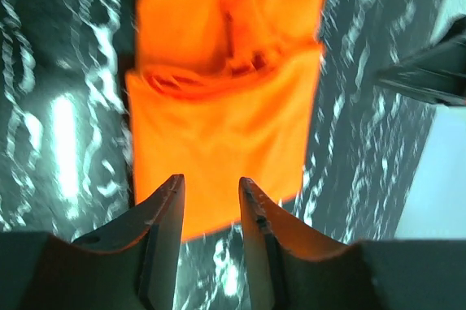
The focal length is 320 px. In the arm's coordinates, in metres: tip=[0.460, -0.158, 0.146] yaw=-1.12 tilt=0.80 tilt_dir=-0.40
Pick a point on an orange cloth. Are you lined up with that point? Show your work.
Orange cloth: pixel (223, 82)
Going straight down, the gripper lands at: (109, 115)
Error right in the image ≈ 0.089 m
Error up in the image ≈ 0.021 m
Image right, in the arm's axes = (cos(yaw), sin(yaw)) = (cos(-1.12), sin(-1.12)) = (0.436, -0.900)
Image up, in the arm's axes = (-sin(yaw), cos(yaw)) = (0.900, 0.436)
Move = error right × image right + error up × image up = 0.089 × (0.436, -0.900) + 0.021 × (0.900, 0.436) = (0.058, -0.071) m
New position = tip + move = (0.460, -0.158) + (0.058, -0.071) = (0.518, -0.229) m
Length of the move = √(0.058² + (-0.071)²) = 0.092 m
Lined up (within 0.02 m)? 0.092 ≥ 0.02, so no
